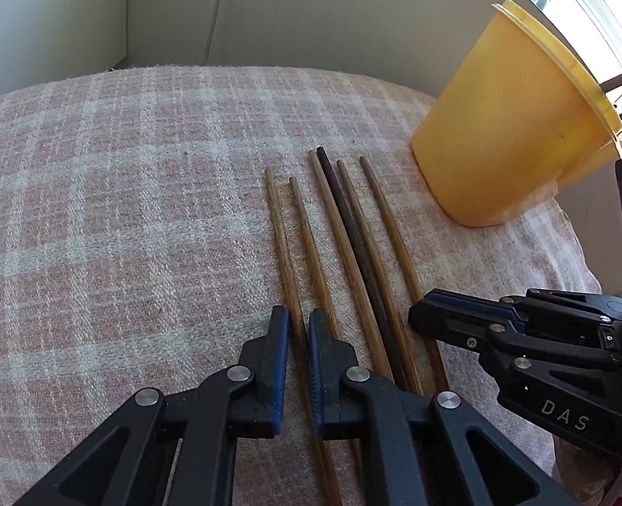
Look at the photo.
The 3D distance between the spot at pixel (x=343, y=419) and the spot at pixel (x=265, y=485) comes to 5.5 centimeters.
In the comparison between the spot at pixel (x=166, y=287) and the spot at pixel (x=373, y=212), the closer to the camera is the spot at pixel (x=166, y=287).
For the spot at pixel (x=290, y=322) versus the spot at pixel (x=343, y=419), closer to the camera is the spot at pixel (x=343, y=419).
